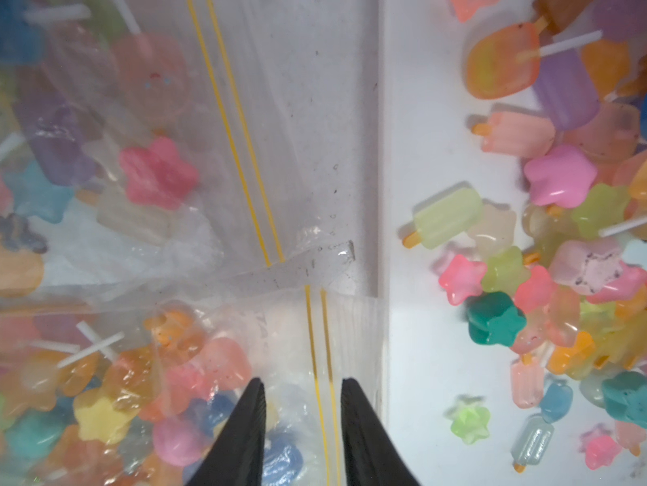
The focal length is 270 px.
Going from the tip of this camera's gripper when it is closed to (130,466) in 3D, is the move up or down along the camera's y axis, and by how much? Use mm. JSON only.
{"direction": "down", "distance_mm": 39}

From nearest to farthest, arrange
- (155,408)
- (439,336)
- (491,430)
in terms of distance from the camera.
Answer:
(155,408)
(439,336)
(491,430)

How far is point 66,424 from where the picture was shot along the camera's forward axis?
10.4 centimetres

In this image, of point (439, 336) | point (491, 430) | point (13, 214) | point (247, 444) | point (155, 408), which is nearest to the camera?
point (247, 444)

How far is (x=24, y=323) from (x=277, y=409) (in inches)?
4.26

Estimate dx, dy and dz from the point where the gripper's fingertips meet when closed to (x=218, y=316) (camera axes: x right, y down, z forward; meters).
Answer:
(-0.040, -0.020, 0.019)

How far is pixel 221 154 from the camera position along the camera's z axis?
9.4 cm

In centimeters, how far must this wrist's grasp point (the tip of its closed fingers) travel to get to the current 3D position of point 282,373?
3.6

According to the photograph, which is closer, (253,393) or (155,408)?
(253,393)

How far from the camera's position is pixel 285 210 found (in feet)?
0.351

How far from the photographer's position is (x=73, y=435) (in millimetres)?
104

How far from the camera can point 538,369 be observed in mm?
148

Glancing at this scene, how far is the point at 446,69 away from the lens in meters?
0.101

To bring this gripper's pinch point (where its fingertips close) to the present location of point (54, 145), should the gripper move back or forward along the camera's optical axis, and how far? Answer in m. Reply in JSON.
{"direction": "back", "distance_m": 0.017}

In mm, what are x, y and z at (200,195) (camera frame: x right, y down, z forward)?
(-45, -16, 96)

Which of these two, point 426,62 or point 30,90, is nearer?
point 30,90

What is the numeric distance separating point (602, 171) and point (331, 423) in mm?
154

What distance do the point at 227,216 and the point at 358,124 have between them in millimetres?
60

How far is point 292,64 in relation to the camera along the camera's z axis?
95 millimetres

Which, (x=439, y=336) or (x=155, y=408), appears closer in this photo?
(x=155, y=408)

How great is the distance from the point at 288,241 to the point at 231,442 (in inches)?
2.56

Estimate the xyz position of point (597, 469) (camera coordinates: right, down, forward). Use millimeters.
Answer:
(171, 133, 183)

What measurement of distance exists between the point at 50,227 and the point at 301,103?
10.0 centimetres

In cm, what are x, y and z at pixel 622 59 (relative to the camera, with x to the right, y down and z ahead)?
(10.9, -6.3, 10.5)

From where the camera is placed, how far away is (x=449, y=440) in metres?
0.157

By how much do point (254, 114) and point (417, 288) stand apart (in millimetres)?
96

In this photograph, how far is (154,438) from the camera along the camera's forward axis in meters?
0.112
